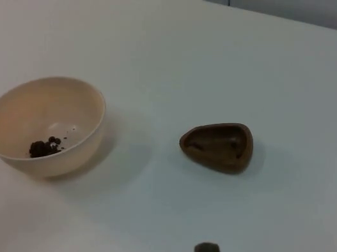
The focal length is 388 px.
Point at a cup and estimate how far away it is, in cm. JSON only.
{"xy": [218, 146], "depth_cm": 52.0}
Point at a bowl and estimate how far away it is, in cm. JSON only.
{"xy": [45, 124], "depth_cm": 54.4}
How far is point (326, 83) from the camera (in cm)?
60.6
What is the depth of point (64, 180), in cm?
49.7
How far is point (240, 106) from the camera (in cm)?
57.8
